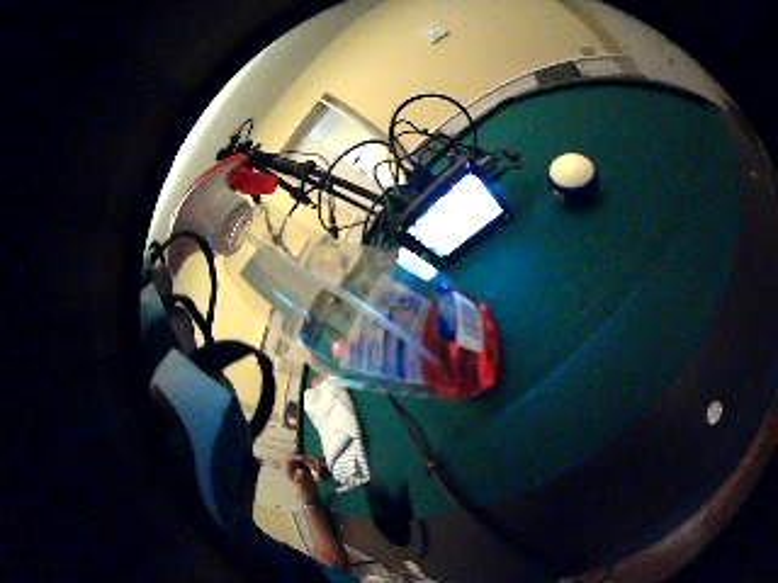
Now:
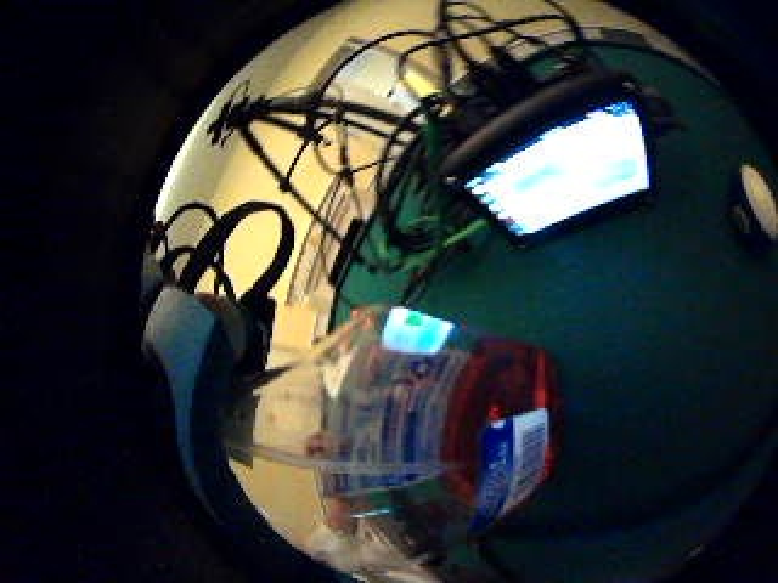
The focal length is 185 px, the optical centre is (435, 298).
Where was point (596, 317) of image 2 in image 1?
[486, 283]
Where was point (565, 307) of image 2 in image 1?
[470, 285]
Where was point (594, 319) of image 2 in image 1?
[484, 284]
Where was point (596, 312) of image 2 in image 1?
[485, 280]
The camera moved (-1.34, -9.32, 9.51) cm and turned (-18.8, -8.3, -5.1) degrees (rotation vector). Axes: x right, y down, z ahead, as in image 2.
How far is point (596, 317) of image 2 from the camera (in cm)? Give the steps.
In image 1: (486, 283)
Lens distortion: too large to triangulate
Depth by eye ≈ 9.8 cm
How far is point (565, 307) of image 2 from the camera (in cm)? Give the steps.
In image 1: (470, 285)
Lens distortion: too large to triangulate
Depth by eye ≈ 11.9 cm
